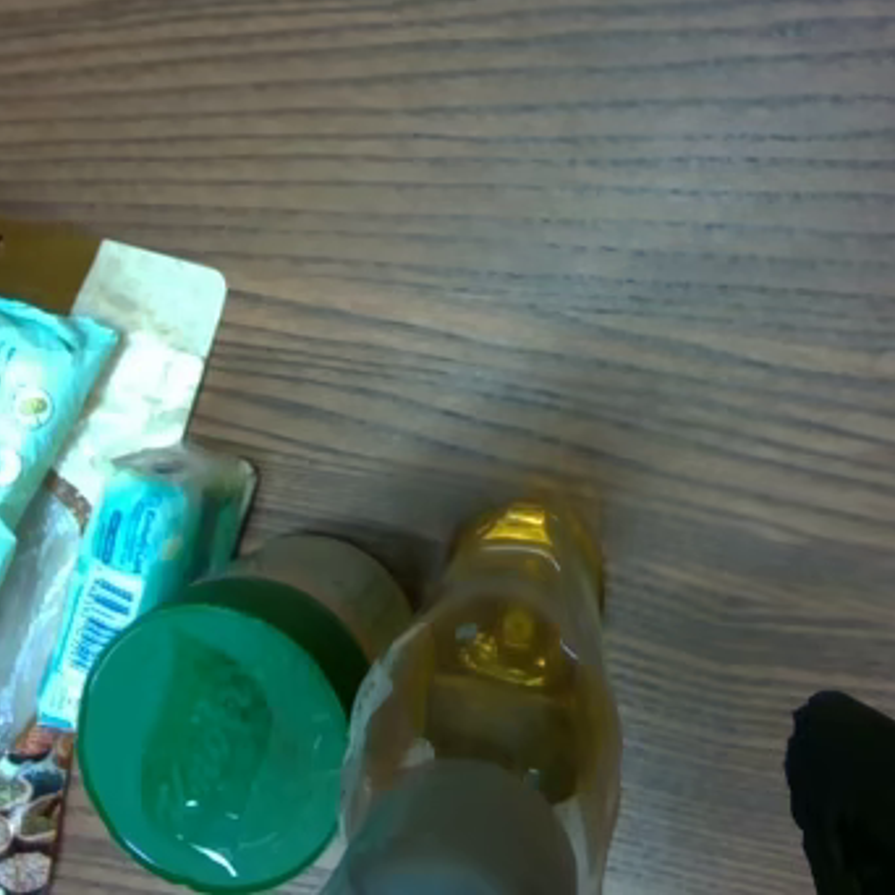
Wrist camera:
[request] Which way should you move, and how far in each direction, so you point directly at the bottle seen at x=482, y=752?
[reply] Translate 13 millimeters to the right and 18 millimeters down.
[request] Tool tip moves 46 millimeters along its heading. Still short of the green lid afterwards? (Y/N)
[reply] Y
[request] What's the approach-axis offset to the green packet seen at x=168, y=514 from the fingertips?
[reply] I'd say 116 millimeters.
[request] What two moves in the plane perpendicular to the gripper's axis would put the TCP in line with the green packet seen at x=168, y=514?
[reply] In the gripper frame, pointing the fingers straight at the green packet seen at x=168, y=514 calls for a shift of 56 millimeters to the left and 41 millimeters down.
